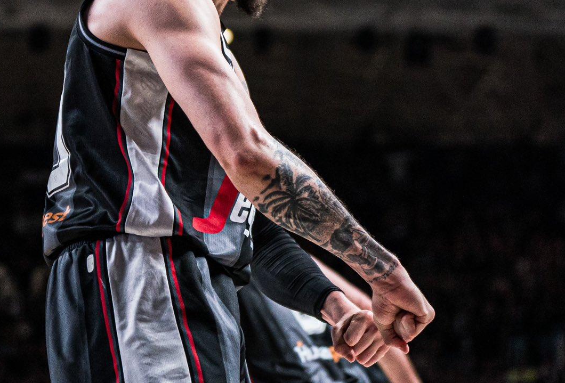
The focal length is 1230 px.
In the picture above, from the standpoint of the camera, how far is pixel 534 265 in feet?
71.9

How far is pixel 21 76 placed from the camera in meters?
24.7

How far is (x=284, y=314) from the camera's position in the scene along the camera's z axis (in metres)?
4.05

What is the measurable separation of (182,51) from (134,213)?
0.37 metres

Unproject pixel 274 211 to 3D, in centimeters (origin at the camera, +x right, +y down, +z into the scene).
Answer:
(-2, 4, 249)

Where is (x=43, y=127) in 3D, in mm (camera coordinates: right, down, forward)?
(-5265, -1410, 27199)

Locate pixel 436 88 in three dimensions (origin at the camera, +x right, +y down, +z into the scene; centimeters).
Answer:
(333, -223, 2657)

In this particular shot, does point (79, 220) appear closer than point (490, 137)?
Yes

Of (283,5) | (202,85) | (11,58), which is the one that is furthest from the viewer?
(11,58)

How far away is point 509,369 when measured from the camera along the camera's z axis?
19.6 metres

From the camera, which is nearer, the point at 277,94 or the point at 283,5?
the point at 283,5

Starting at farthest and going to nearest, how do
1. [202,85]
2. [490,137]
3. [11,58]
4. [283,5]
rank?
[490,137]
[11,58]
[283,5]
[202,85]

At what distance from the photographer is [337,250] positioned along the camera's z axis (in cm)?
254

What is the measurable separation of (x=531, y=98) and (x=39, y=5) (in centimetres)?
1595

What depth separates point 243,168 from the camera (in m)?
2.43

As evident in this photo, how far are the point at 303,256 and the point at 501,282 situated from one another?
18.7 metres

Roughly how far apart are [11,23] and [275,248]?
10.5 meters

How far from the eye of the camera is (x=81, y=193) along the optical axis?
2.70m

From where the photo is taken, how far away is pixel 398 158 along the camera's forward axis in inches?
980

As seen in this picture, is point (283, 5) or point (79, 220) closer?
point (79, 220)

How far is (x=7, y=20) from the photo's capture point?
1309cm

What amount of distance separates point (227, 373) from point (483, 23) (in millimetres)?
11139

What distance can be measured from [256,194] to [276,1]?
34.9 ft
